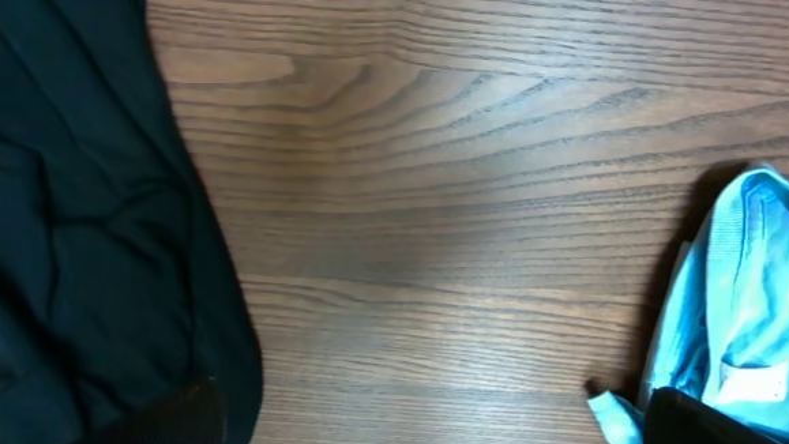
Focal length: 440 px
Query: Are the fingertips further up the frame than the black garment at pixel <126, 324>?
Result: No.
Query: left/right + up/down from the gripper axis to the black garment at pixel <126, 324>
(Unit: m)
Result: The in-plane displacement from the gripper axis to the black garment at pixel <126, 324> amounts to 0.183 m to the left and 0.083 m down.
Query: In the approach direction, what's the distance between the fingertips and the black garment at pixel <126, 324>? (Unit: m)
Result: The axial distance from the jaws to the black garment at pixel <126, 324> is 0.140 m.
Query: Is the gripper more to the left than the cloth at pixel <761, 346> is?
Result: yes
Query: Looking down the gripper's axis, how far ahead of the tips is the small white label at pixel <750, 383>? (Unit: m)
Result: Along the gripper's pointing direction, the small white label at pixel <750, 383> lies ahead of the fingertips by 0.126 m.
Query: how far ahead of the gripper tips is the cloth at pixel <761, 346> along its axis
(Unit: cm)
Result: The approach-axis offset between the TCP and the cloth at pixel <761, 346> is 13.1 cm.
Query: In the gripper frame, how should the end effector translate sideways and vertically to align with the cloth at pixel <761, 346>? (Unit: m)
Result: Aligning the claw with the cloth at pixel <761, 346> in the end effector's frame takes 0.187 m to the right and 0.091 m down.
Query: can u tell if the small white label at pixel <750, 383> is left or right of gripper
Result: In this image, the small white label at pixel <750, 383> sits on the gripper's right.
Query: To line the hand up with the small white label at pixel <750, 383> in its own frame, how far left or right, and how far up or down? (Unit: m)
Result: To line the gripper up with the small white label at pixel <750, 383> in its own frame, it should move 0.184 m to the right and 0.113 m down.
